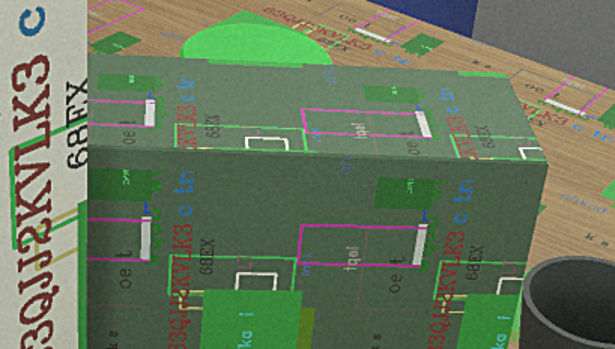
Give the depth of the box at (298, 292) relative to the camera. 16.3 inches.
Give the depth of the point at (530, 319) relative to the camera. 21.1 inches.
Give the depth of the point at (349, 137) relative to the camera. 15.6 inches.
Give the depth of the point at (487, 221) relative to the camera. 15.9 inches.
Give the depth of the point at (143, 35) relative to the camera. 35.0 inches.
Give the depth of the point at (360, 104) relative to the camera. 16.3 inches.
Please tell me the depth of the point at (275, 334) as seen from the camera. 16.6 inches.
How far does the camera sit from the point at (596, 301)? 22.6 inches.
